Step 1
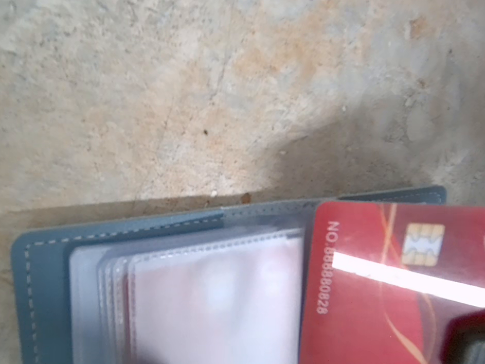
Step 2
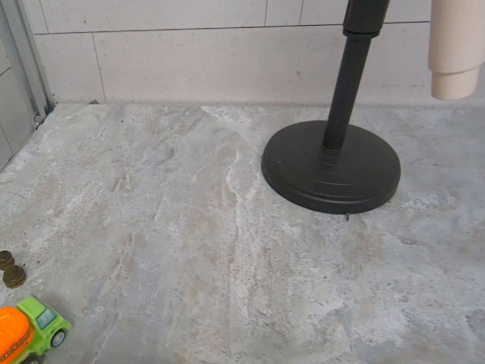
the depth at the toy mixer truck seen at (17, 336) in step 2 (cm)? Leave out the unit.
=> 16.6
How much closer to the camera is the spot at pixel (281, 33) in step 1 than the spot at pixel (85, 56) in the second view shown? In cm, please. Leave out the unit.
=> 32.2
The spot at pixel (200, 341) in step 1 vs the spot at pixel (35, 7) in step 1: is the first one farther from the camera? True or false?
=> True
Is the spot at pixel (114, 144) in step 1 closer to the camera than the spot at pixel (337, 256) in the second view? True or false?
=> True
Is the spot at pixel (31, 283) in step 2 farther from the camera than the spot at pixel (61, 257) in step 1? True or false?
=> True
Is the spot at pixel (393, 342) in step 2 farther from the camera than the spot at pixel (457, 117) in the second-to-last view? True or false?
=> True
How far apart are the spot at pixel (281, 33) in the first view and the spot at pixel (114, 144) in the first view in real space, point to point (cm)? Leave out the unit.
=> 6.0
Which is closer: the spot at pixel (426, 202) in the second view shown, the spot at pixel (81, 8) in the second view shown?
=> spot at pixel (426, 202) in the second view shown
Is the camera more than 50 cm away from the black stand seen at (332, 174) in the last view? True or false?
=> False
